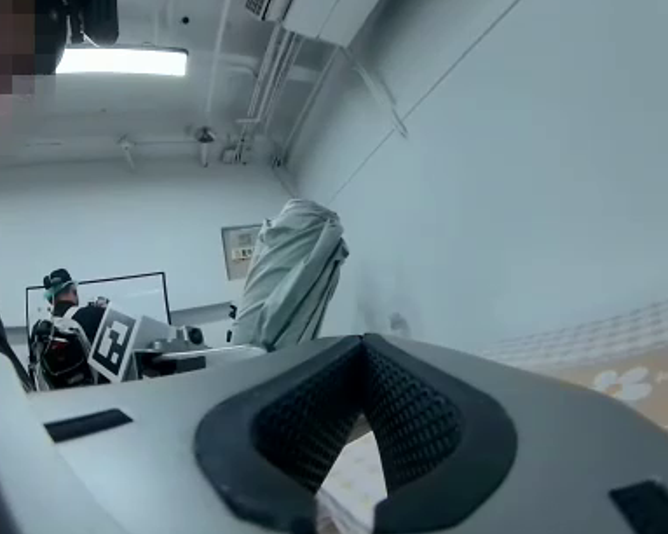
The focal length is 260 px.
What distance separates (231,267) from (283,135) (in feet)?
5.04

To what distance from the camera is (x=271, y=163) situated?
9.781 feet

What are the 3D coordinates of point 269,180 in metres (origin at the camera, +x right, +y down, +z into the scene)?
(-0.769, -0.980, 2.929)

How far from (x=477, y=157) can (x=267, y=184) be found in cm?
238.7

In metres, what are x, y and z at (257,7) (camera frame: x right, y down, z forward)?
(-0.527, -1.526, 1.104)

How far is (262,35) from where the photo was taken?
64.76 inches

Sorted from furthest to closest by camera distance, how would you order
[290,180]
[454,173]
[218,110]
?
[290,180] > [218,110] > [454,173]

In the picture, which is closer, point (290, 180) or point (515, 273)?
point (515, 273)

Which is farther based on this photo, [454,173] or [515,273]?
[454,173]

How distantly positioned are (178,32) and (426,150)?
2.15 metres

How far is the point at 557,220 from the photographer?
0.84 metres

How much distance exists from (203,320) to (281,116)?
2.14 m

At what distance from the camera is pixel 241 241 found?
2662 millimetres

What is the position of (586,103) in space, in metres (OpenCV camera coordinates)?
(0.957, -0.567, 0.600)

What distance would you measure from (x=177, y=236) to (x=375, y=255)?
6.183 feet

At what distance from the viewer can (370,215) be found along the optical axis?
6.308 feet

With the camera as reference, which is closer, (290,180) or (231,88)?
(231,88)

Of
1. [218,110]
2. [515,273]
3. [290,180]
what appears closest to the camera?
[515,273]

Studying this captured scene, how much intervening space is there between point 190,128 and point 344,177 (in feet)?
5.37

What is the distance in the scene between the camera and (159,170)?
239.6 cm

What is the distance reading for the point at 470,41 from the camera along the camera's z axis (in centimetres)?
90.8

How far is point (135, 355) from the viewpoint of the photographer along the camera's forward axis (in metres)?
0.20

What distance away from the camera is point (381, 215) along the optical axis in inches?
71.76
